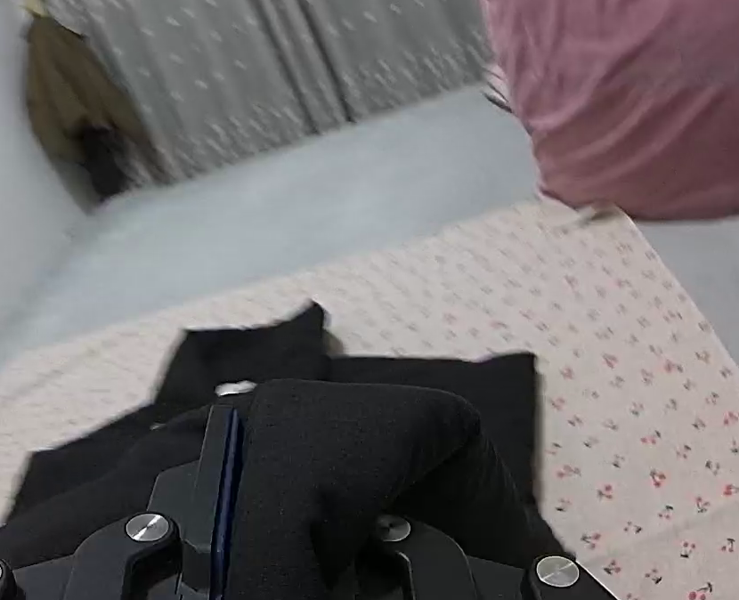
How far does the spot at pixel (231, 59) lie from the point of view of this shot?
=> Roughly 233 centimetres
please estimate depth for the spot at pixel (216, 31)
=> Roughly 226 centimetres
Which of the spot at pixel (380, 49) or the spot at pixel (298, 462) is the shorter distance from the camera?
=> The spot at pixel (298, 462)
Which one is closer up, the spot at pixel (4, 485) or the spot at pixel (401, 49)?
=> The spot at pixel (4, 485)
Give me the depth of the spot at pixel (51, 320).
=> Roughly 112 centimetres
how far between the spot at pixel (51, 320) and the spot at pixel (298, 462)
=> Roughly 126 centimetres
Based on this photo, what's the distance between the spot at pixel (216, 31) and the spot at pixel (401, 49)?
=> Roughly 87 centimetres
